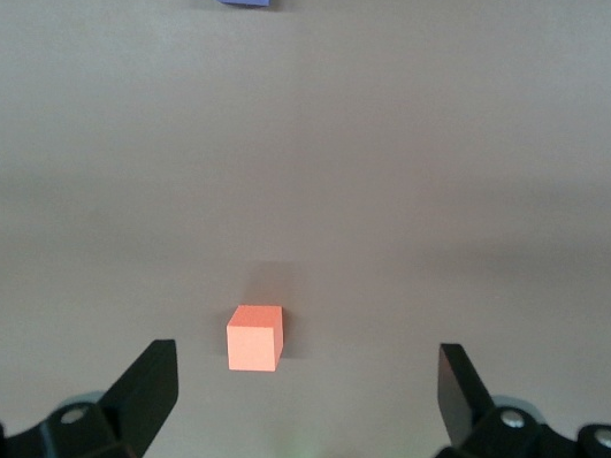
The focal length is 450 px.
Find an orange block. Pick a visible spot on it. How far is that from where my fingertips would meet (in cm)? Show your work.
Where the fingertips would meet: at (311, 351), depth ≈ 16.4 cm
Orange block: at (254, 326), depth ≈ 56.6 cm
Ahead = object depth - fingertip depth = 56.6 - 16.4 = 40.2 cm
Right of the fingertips ≈ -9.9 cm
Down from the fingertips ≈ 11.5 cm
Total distance = sqrt(ahead^2 + right^2 + down^2) = sqrt(40.2^2 + (-9.9)^2 + 11.5^2) = 43.0 cm
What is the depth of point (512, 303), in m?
0.60
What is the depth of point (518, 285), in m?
0.59
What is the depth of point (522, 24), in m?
0.52
